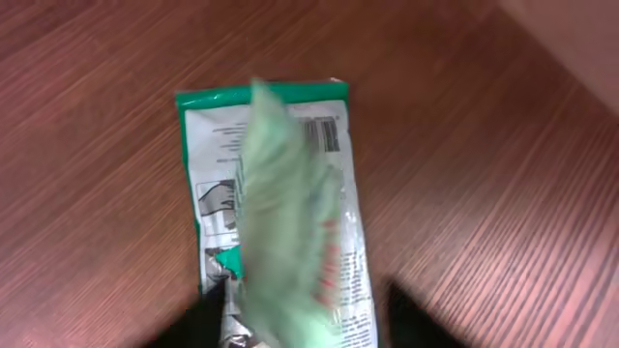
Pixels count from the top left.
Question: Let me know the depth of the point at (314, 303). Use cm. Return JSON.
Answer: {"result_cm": 21.9}

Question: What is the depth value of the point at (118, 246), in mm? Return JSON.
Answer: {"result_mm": 229}

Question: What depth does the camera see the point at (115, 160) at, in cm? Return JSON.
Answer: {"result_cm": 23.9}

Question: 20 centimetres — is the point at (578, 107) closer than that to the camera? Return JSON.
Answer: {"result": false}

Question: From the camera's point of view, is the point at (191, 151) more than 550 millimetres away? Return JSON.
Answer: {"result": false}

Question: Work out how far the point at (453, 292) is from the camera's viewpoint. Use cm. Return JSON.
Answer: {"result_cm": 26.6}

